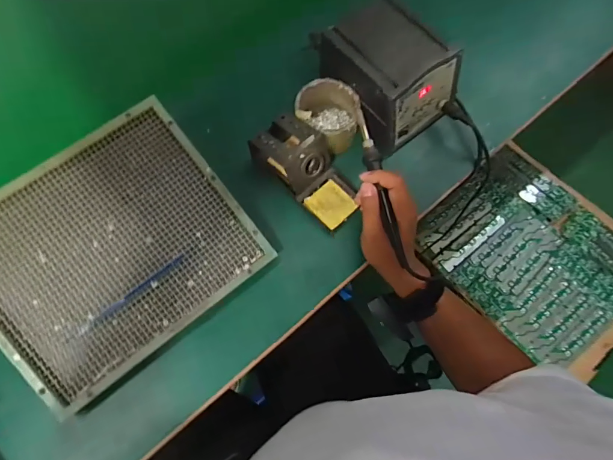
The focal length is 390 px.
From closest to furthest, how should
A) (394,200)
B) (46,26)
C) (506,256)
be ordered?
(394,200), (46,26), (506,256)

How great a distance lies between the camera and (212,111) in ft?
2.737

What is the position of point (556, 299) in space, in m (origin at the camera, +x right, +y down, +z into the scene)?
(0.583, 0.162, 0.903)

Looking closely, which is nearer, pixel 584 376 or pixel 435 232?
pixel 435 232

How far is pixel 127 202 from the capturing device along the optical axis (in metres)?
0.482

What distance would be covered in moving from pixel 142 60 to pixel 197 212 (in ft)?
1.610

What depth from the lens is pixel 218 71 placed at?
2.660 ft

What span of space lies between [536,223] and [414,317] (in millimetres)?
641

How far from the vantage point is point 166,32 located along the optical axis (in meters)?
0.792

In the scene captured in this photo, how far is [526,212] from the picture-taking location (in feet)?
3.196

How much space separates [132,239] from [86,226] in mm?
53

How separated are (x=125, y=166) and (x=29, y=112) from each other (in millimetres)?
432

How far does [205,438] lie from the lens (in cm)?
62.0

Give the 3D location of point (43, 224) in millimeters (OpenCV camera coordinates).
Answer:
(-303, -7, 462)

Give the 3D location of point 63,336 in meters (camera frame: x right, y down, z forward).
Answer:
(-0.275, 0.121, 0.454)

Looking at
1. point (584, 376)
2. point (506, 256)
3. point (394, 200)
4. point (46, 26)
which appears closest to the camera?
point (394, 200)

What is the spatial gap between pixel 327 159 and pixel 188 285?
0.238 m

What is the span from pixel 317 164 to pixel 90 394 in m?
0.378

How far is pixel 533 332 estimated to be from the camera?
0.899 metres

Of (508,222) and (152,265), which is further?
(508,222)

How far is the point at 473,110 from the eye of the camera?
79.6 cm

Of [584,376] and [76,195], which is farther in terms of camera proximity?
[584,376]

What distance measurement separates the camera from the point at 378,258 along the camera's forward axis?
0.479 metres
